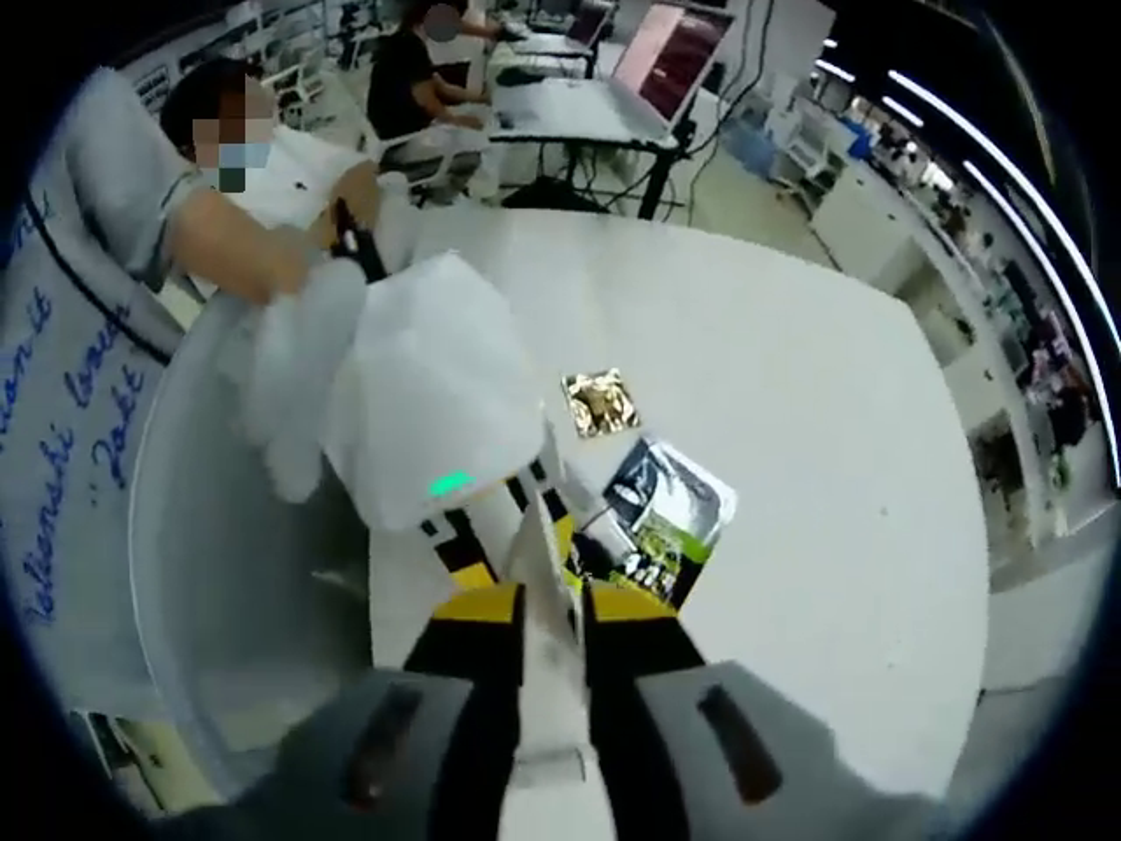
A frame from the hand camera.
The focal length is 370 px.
width check, the gold sachet vs 0.035 m: is it wider
Yes or no? Answer: Yes.
I want to know how far the gold sachet is from the camera. (Unit: m) A rough figure will do. Just the number. Answer: 0.35
